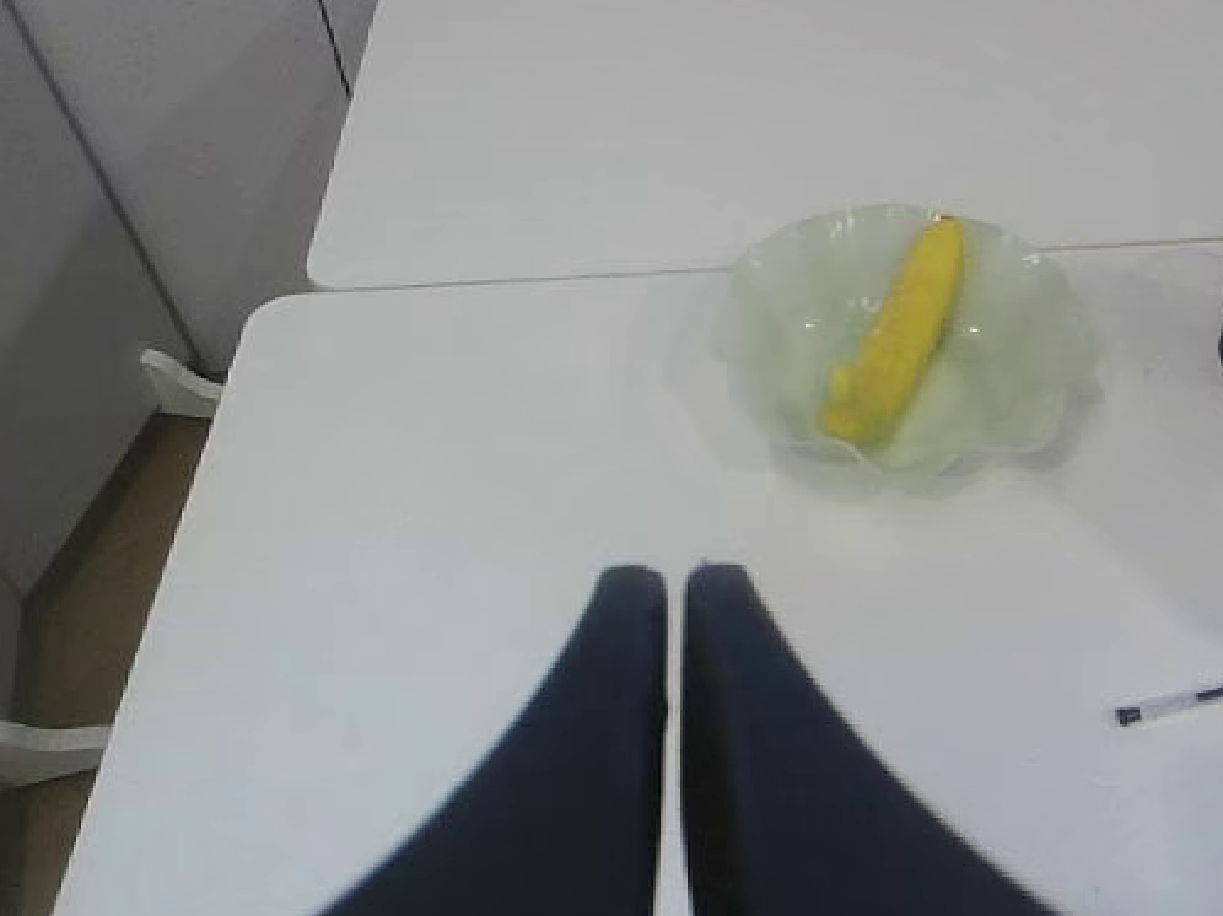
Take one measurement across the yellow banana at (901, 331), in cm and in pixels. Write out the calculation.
Actual size ≈ 3.7 cm
Endpoints: (876, 319), (933, 347)
Size in pixels = √((933 - 876)² + (347 - 319)²) = 64 px
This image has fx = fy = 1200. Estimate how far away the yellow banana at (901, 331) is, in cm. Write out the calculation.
Depth = focal length × actual size / size in pixels = 1200 × 3.7 / 64 = 69.4 cm
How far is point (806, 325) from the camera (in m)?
0.759
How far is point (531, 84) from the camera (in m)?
1.000
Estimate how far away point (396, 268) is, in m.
0.853
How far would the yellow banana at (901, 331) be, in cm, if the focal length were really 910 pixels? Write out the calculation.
Depth = focal length × actual size / size in pixels = 910 × 3.7 / 64 = 52.6 cm
